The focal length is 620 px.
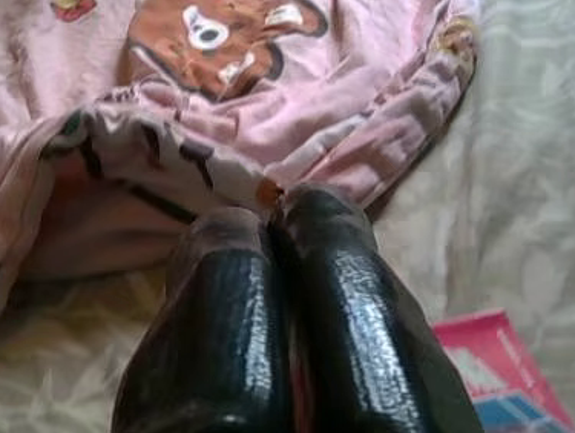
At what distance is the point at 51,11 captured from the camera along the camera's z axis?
2.102ft

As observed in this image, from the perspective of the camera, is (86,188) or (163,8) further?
(163,8)

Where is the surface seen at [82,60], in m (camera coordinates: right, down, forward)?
(-0.194, -0.146, 0.567)

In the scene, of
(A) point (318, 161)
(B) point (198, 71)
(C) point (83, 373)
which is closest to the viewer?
(C) point (83, 373)

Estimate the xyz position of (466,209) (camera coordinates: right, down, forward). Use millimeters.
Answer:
(118, -4, 416)

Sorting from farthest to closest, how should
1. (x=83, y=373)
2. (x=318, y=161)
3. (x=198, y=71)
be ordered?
(x=198, y=71), (x=318, y=161), (x=83, y=373)

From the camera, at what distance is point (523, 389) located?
12.42 inches

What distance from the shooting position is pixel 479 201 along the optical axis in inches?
16.56

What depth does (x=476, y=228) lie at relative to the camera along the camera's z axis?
0.403 metres

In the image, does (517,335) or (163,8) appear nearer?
(517,335)

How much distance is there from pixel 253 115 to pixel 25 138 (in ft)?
0.532

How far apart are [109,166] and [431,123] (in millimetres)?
234

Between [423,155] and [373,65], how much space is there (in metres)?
0.097

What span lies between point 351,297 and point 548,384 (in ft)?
0.959

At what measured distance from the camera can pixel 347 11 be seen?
1.905 ft

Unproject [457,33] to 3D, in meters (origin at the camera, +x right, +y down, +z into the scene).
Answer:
(0.140, -0.152, 0.522)

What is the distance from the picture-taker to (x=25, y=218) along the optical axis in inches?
13.66

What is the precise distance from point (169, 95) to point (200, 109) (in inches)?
1.01

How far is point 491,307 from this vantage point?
0.359 metres

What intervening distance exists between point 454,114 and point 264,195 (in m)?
0.199

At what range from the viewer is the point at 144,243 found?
38.4 centimetres

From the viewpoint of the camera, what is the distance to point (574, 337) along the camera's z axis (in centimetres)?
34.3

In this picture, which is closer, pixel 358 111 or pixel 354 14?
pixel 358 111
